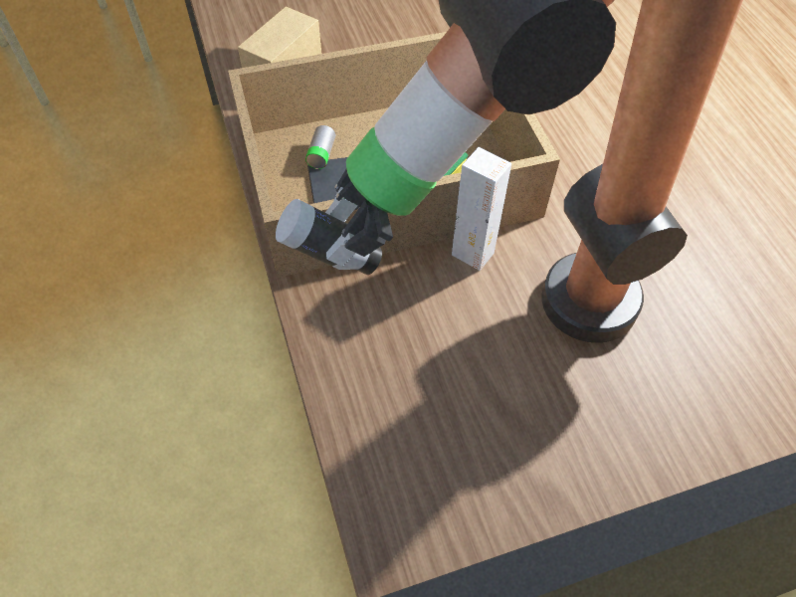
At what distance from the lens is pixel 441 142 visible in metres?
0.569

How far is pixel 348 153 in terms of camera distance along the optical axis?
1120 millimetres

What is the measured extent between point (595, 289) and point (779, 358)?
10.63 inches

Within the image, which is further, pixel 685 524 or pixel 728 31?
pixel 728 31

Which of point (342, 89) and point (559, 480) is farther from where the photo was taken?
point (342, 89)

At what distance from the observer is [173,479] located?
1.685m

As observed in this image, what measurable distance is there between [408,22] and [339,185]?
2.470 ft

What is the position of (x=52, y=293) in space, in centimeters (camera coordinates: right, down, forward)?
(-95.7, -1.5, 197.4)

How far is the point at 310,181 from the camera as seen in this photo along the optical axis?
3.531 feet

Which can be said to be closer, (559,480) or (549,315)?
(559,480)

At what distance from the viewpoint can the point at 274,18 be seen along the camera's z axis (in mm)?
1155

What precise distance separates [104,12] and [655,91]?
2.598 metres

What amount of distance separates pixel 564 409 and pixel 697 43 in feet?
1.527

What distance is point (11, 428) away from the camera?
1.753 meters

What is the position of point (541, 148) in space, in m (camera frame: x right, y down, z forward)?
(0.196, -0.204, 0.972)

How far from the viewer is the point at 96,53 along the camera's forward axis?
2.541 m

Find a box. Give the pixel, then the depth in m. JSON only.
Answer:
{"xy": [480, 207], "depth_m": 0.900}

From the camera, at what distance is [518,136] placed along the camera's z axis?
104.2cm

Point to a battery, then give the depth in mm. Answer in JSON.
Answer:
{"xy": [320, 147], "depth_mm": 1071}
